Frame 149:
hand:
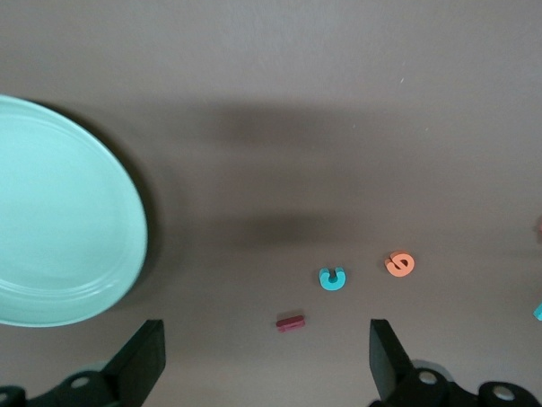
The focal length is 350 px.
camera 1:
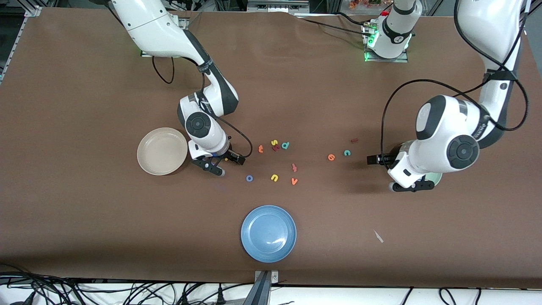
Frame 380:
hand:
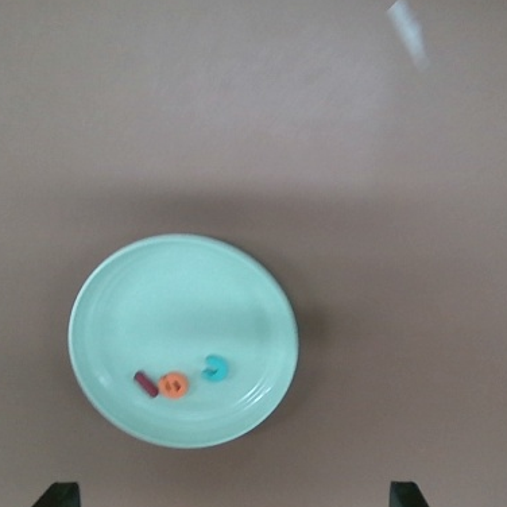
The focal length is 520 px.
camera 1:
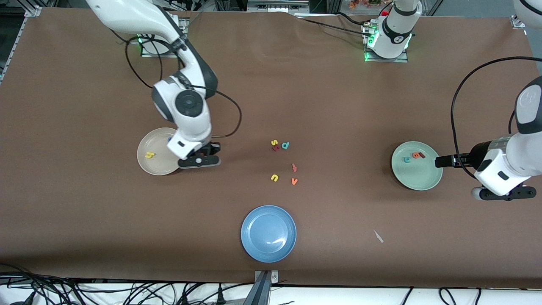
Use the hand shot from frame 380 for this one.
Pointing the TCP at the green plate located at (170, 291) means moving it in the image up.
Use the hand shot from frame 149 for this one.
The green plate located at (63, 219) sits 22.7 cm from the gripper's fingertips.
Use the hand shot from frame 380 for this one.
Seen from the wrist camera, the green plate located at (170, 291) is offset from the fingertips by 7.7 cm to the left.
